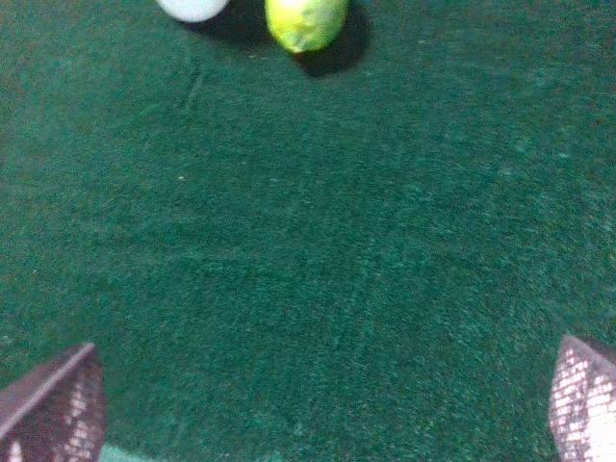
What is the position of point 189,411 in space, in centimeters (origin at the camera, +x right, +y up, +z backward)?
(-8.5, -12.6, -41.4)

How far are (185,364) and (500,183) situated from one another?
0.269 m

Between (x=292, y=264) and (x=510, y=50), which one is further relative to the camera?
(x=510, y=50)

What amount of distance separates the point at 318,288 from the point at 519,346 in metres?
0.145

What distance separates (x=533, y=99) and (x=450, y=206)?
0.111m

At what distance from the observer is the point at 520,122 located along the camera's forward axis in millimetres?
458

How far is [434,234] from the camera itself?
0.437 m

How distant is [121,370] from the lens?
430 mm

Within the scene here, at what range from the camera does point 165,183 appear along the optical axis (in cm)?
47.7

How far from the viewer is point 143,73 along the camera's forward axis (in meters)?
0.513

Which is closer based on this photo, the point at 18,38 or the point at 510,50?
the point at 510,50

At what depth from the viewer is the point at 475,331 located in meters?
0.410

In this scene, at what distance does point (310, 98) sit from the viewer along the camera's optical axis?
0.488m

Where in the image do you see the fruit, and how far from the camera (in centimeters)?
[305, 21], 45.7 centimeters

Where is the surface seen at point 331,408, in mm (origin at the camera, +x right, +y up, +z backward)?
(15, -121, -404)

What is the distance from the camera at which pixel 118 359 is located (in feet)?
1.420

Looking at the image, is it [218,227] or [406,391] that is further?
[218,227]

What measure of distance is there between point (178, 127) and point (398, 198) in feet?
0.636
